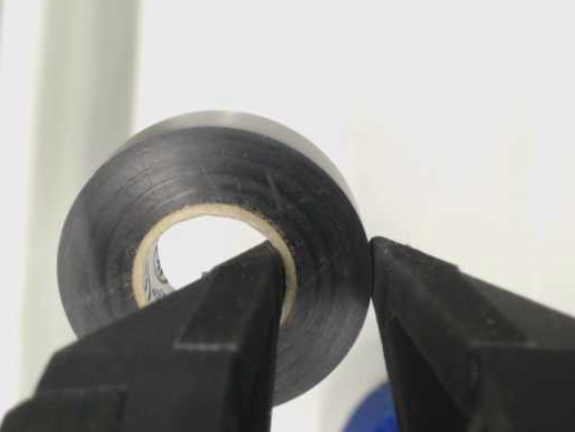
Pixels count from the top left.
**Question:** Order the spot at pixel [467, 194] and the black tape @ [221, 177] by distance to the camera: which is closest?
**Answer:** the black tape @ [221, 177]

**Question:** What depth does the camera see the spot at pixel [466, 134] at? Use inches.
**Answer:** 11.0 in

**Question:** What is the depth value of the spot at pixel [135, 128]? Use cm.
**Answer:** 23.6 cm

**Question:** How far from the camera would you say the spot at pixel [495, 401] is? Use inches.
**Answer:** 3.0 in

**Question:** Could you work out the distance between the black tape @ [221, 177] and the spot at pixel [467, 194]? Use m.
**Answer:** 0.151 m

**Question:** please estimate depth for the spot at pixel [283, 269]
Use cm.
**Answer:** 14.2 cm

